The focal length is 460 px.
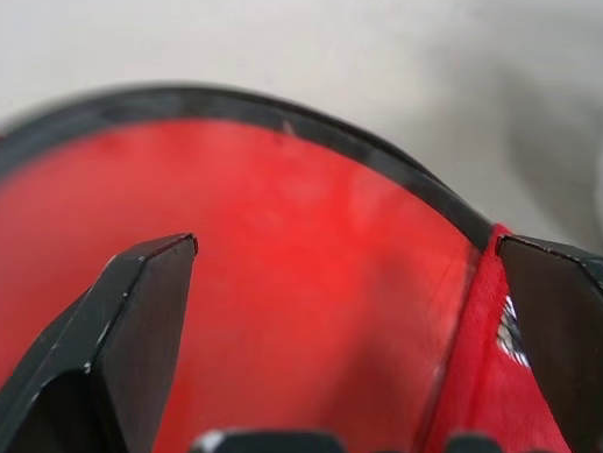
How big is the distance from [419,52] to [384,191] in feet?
0.57

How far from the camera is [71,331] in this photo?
0.06m

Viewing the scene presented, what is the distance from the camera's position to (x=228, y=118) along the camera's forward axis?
0.638ft

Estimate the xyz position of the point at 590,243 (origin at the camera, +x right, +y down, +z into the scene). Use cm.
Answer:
(12.8, 0.8, 19.9)

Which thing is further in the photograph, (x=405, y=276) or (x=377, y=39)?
(x=377, y=39)

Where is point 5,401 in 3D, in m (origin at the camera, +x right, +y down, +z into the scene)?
(-0.036, 0.021, 0.056)

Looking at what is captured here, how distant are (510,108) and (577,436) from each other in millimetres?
240

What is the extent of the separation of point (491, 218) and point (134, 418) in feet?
0.59

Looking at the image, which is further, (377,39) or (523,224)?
(377,39)

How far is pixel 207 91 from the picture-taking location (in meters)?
0.20

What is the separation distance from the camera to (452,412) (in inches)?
4.64

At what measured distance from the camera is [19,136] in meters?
0.15

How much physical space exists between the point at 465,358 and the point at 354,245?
53 millimetres

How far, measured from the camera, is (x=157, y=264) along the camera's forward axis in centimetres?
7.9

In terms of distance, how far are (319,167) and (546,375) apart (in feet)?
0.40

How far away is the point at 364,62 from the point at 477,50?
3.85 inches

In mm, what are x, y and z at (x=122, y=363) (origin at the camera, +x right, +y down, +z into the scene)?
(-25, 19, 65)

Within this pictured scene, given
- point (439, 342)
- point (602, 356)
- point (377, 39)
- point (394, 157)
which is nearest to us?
point (602, 356)

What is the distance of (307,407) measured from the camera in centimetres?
12.3

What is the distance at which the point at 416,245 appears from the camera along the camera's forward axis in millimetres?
163

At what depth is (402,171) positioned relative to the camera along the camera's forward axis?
0.18 meters

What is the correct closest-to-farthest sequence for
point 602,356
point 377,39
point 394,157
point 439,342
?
point 602,356, point 439,342, point 394,157, point 377,39
